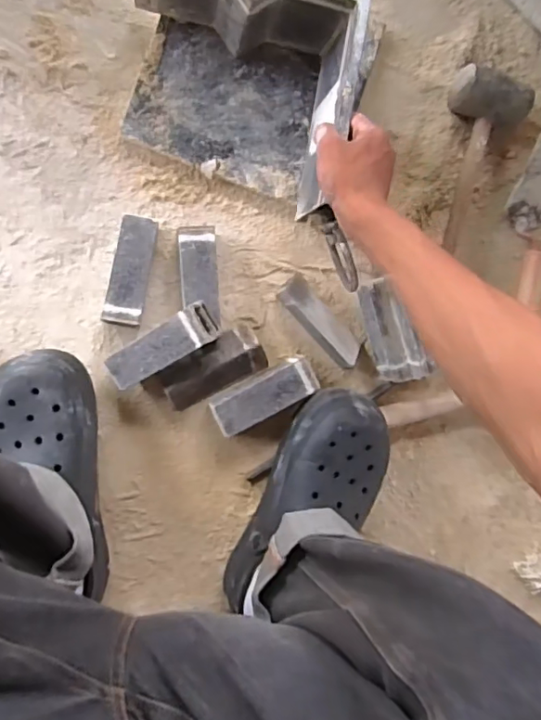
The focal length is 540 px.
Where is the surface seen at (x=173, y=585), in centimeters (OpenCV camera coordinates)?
(-10.8, 24.4, 62.6)

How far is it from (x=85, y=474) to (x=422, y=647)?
35.2 cm

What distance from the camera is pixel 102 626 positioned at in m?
0.42

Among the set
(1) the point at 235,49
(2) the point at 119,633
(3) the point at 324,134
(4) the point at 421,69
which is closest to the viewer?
(2) the point at 119,633

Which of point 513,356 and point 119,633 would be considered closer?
point 513,356

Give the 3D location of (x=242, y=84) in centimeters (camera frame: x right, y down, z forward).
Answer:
(-3.2, -31.8, 58.6)

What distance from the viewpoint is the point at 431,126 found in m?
0.65

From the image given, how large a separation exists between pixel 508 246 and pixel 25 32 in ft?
2.06

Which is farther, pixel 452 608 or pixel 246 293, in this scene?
pixel 246 293

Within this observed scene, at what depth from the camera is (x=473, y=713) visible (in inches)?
10.33

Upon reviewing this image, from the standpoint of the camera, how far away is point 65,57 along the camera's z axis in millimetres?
556

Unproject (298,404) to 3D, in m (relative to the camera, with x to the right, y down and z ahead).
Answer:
(0.030, 0.046, 0.609)

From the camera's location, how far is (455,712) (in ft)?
0.88

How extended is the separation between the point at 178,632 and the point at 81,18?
2.024ft

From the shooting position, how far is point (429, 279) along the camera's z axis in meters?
0.41

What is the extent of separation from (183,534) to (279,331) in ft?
0.82

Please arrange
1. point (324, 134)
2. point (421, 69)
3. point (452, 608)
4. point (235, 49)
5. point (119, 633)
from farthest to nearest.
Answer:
point (421, 69) > point (235, 49) > point (324, 134) > point (119, 633) > point (452, 608)

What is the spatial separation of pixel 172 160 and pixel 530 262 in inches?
17.55

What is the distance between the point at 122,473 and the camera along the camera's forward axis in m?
0.60

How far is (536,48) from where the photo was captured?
662 millimetres

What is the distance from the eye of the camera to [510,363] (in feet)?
1.17

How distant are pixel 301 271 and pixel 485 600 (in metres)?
0.40
